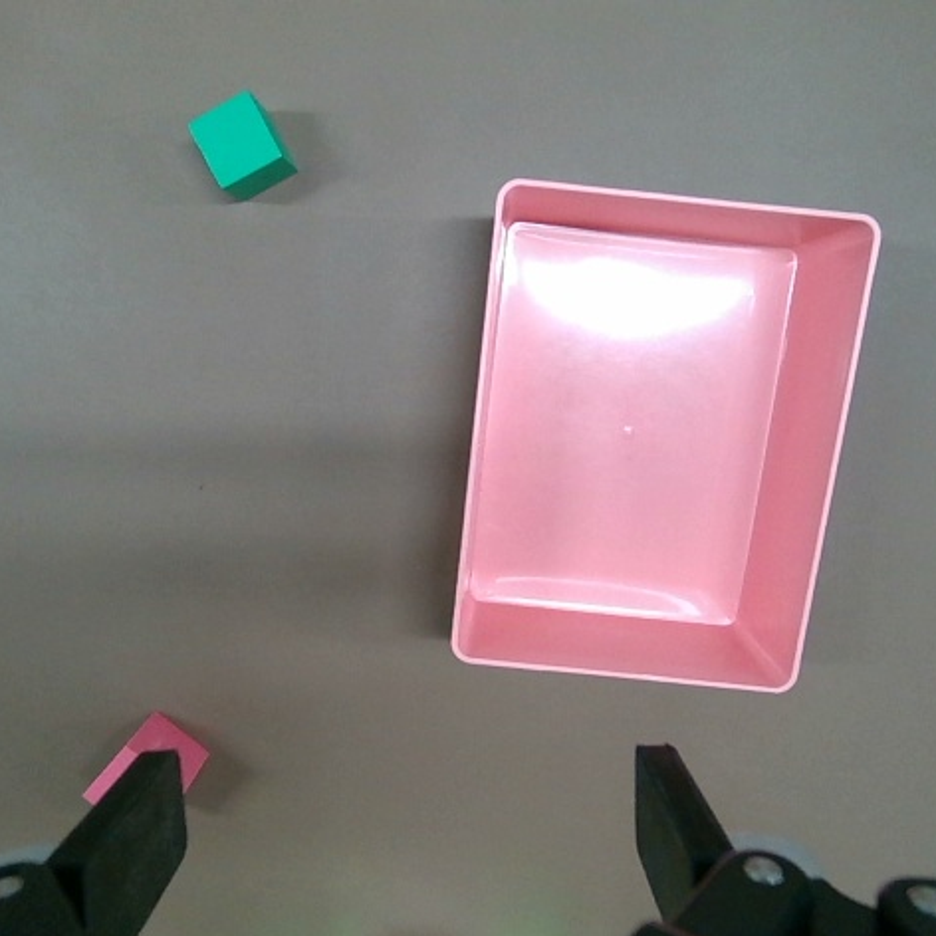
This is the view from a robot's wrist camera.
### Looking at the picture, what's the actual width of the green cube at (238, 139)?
5.3 centimeters

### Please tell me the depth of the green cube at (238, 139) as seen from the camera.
52.5 centimeters

